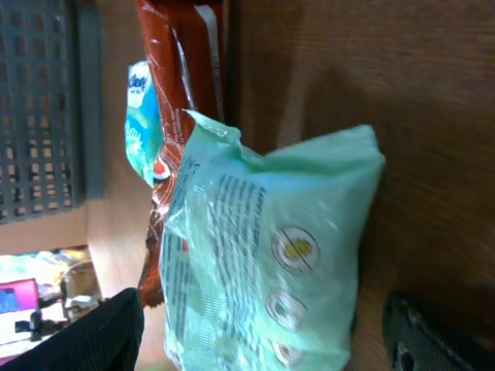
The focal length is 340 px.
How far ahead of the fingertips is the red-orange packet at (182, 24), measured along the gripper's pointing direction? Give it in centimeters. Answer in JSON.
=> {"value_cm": 9.6}
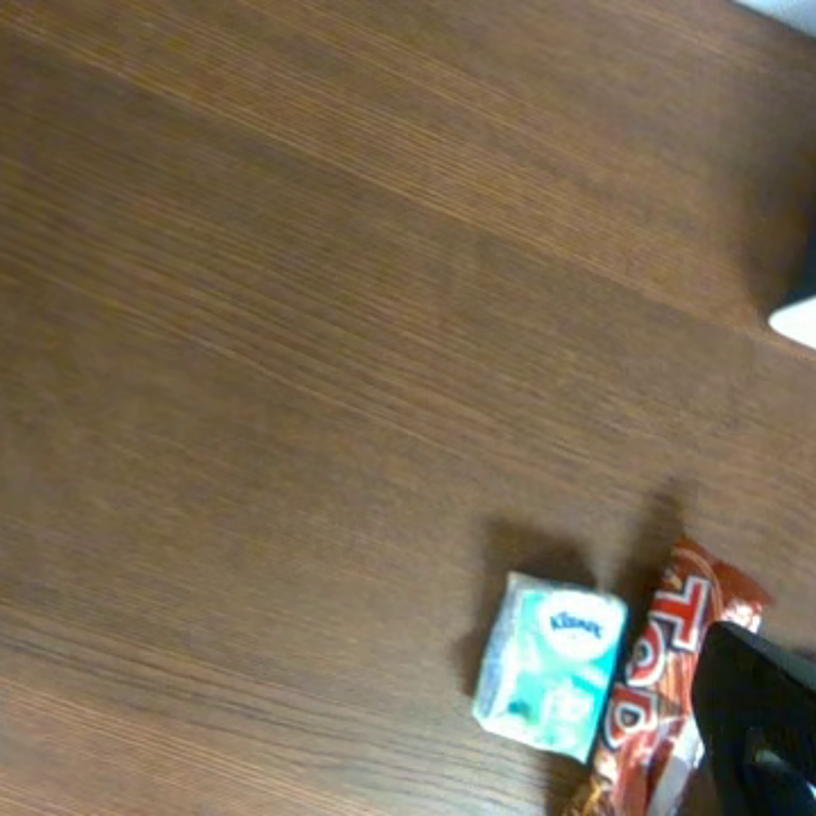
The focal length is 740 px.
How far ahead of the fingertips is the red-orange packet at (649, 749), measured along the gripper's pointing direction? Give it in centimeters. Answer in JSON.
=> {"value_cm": 16.4}
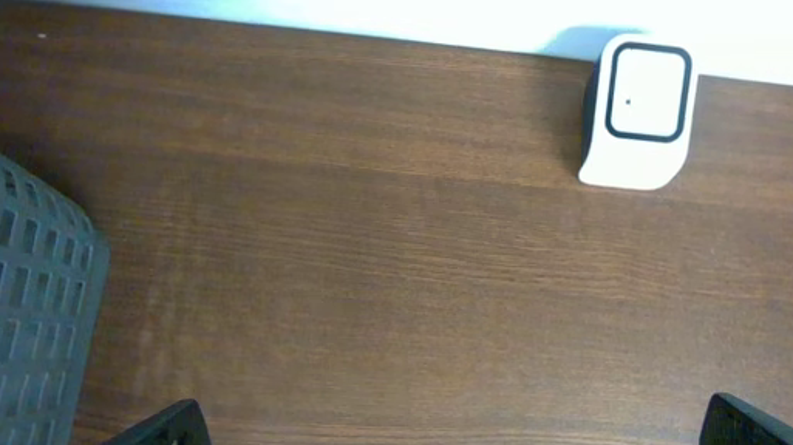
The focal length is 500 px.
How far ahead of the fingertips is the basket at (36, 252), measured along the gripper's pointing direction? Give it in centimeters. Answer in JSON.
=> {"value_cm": 24.2}
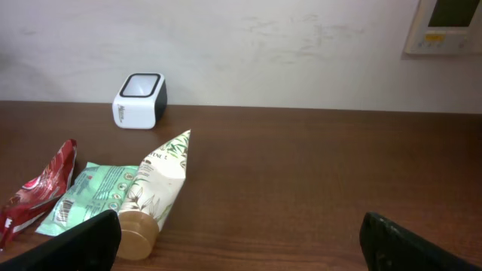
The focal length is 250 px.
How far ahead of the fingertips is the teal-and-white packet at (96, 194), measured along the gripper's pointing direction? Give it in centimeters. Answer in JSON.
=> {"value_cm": 16.8}
